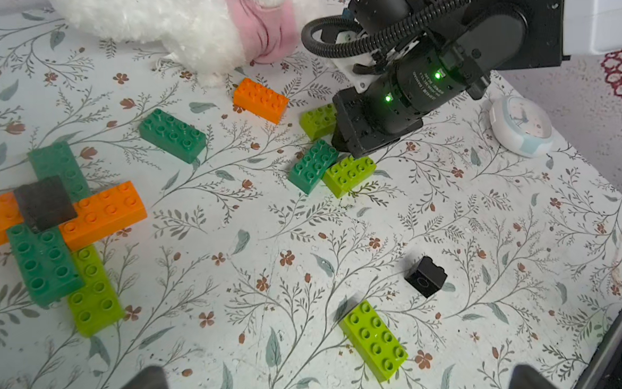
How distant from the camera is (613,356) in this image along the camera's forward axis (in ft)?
1.33

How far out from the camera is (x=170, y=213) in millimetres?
386

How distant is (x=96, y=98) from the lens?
436 mm

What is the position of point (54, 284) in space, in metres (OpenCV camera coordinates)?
(-0.197, 0.064, 0.300)

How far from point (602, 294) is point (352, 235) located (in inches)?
13.85

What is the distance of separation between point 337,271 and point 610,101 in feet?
1.92

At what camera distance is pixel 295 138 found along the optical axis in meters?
0.46

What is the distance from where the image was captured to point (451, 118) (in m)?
0.55

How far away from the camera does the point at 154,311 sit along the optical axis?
0.34 metres

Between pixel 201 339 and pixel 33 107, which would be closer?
pixel 201 339

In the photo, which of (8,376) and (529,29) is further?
(8,376)

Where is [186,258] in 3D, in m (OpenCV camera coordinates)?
(-0.120, 0.058, 0.366)

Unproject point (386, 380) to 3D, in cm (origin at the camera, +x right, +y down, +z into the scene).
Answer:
(7.4, 16.8, 34.5)

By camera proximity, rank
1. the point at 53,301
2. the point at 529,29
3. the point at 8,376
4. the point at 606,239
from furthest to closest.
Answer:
the point at 606,239 → the point at 53,301 → the point at 8,376 → the point at 529,29

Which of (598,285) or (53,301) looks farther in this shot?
(598,285)

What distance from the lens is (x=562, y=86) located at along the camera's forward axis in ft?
2.05

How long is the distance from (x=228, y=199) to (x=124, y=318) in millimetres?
141

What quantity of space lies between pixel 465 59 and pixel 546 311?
326mm

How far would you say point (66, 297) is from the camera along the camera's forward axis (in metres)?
0.31

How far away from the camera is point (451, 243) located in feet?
1.43

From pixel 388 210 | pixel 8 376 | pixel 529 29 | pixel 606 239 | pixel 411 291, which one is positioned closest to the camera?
pixel 529 29

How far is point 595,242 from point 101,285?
616mm

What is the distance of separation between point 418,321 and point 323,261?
0.393 feet
